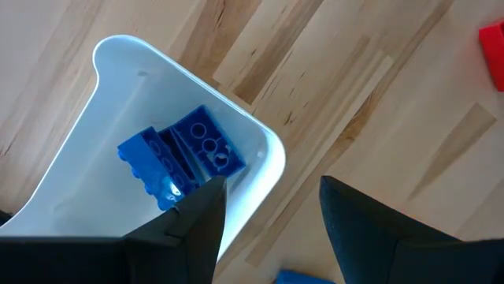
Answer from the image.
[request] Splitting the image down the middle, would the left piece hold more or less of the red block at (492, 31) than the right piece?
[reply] Less
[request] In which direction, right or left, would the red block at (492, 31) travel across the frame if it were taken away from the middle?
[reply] Right
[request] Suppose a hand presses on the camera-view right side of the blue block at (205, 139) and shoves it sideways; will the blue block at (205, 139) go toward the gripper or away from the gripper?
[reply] Away from the gripper
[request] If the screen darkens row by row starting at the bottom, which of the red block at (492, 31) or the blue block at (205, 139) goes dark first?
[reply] The blue block
